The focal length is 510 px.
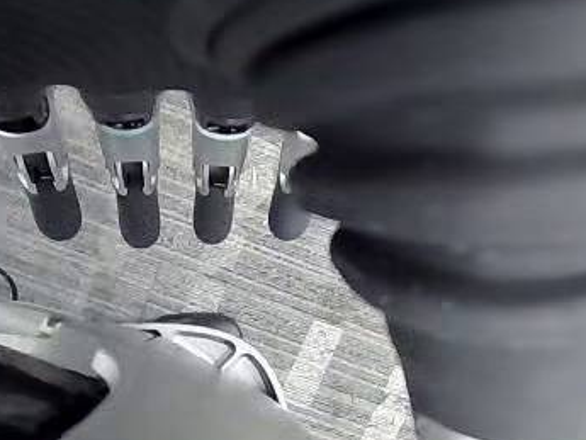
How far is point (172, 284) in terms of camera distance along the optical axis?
2.063ft

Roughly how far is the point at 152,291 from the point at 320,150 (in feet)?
1.909

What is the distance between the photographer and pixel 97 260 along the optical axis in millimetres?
614

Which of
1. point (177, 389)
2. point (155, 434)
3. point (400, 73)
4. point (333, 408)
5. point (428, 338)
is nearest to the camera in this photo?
point (400, 73)

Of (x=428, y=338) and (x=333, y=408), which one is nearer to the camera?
(x=428, y=338)

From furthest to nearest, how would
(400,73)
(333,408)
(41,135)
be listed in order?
1. (333,408)
2. (41,135)
3. (400,73)

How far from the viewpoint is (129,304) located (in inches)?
24.19

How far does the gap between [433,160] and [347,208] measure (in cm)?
1.4

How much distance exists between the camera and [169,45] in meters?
0.079

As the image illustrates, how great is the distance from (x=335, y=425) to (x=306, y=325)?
5.46 inches

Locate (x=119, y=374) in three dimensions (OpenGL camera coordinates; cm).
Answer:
(-5.4, -4.8, -15.1)

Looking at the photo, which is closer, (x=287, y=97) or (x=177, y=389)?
(x=287, y=97)

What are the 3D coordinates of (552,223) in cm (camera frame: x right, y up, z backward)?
(3.1, -0.1, -6.7)

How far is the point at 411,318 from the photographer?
3.18 inches

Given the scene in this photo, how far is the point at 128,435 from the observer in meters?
0.104

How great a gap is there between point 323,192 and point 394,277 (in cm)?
1.7

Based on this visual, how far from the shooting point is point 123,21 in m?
0.076

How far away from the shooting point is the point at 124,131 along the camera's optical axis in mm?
153

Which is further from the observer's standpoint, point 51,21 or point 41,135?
point 41,135

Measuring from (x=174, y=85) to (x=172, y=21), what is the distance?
0.063ft

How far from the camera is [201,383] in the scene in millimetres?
201

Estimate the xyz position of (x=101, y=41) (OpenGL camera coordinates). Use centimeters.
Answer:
(-2.9, 2.7, -8.0)
